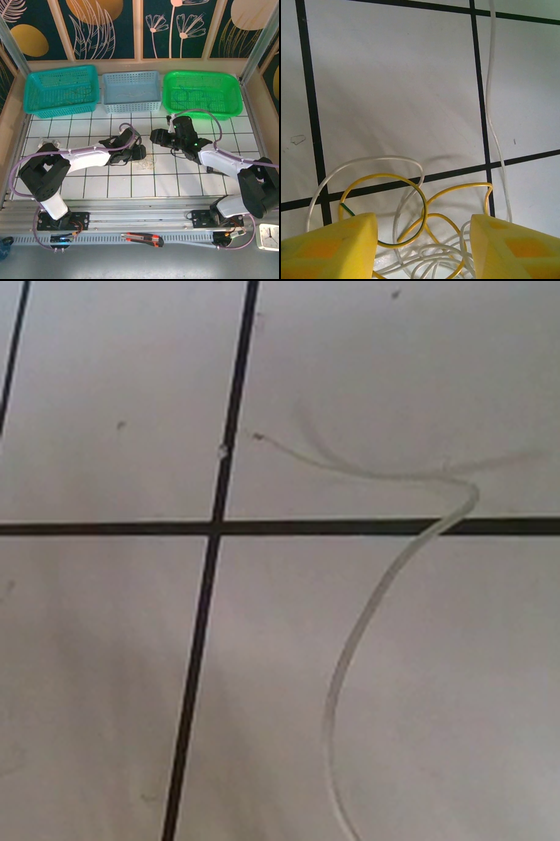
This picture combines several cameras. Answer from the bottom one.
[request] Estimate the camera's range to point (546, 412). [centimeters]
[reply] Depth: 20.8 centimeters.
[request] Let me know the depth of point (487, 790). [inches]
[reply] Somewhere near 7.7 inches.
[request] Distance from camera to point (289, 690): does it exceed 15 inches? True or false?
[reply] false
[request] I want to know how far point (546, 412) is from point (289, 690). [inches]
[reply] That's roughly 3.3 inches.
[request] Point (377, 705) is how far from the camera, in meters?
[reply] I'd say 0.214 meters.
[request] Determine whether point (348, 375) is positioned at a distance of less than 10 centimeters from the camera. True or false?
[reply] false
